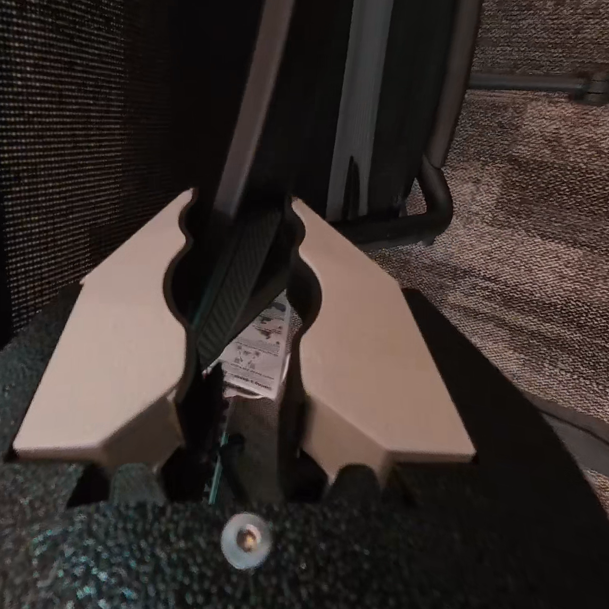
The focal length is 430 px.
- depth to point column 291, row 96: 12 cm
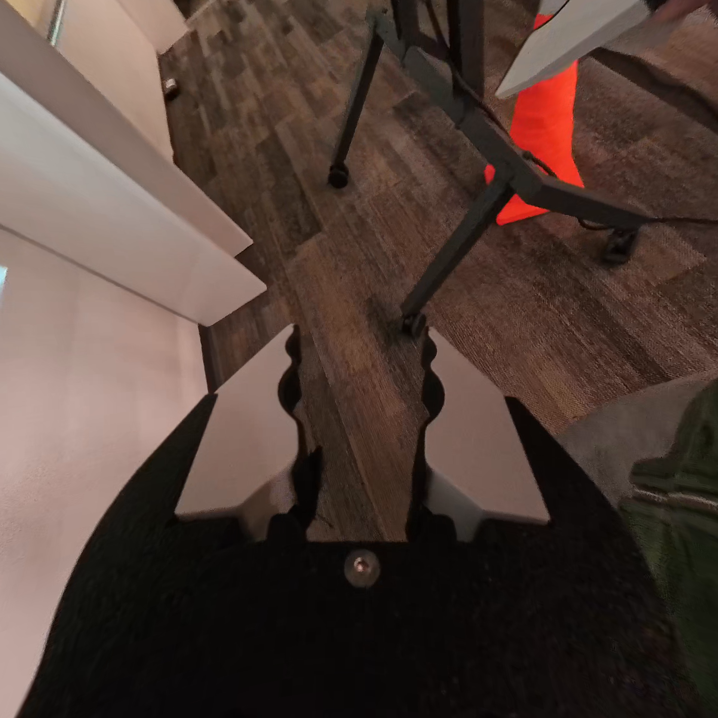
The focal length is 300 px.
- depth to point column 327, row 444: 115 cm
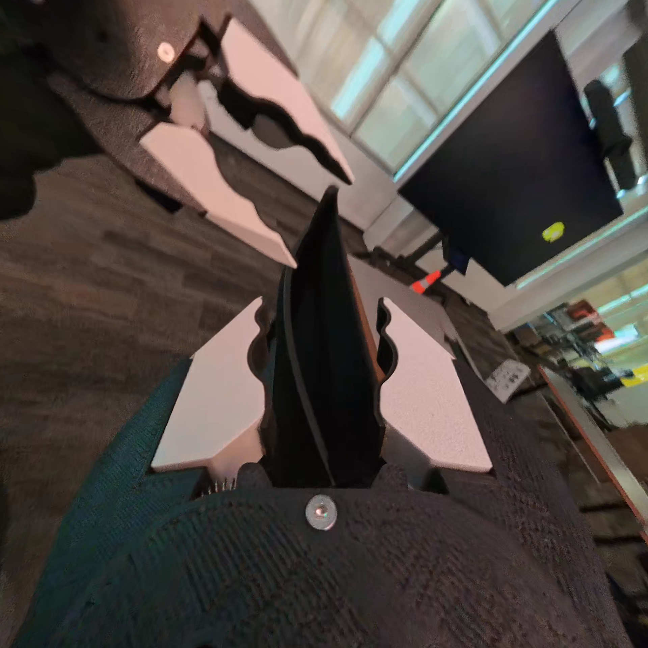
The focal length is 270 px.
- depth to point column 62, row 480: 81 cm
